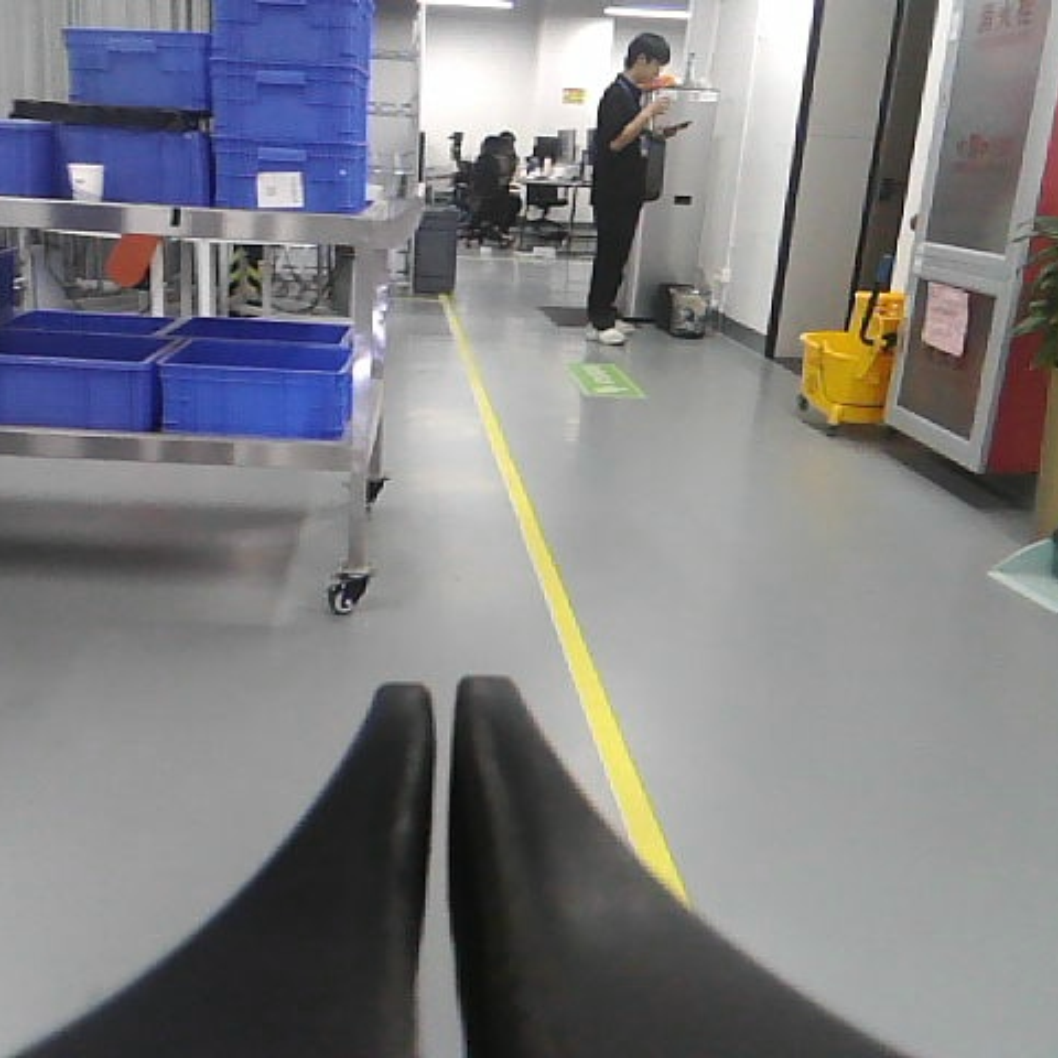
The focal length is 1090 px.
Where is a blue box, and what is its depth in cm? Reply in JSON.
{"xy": [124, 67], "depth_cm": 232.6}
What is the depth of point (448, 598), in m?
2.54
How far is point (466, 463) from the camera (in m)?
3.58
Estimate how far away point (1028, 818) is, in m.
1.82
